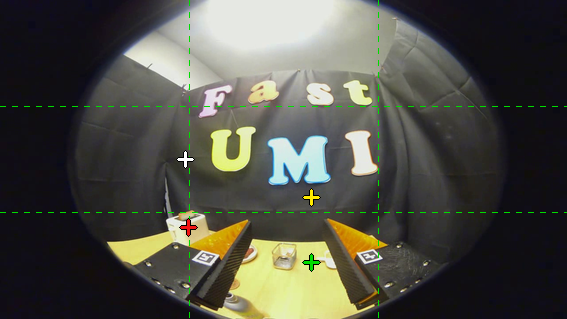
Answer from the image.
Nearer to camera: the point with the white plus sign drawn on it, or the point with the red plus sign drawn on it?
the point with the red plus sign drawn on it
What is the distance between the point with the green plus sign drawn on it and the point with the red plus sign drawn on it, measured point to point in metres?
approx. 0.560 m
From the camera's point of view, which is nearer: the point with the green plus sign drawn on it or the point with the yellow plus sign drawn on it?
the point with the green plus sign drawn on it
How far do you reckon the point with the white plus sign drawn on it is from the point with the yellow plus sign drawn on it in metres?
approx. 0.972 m
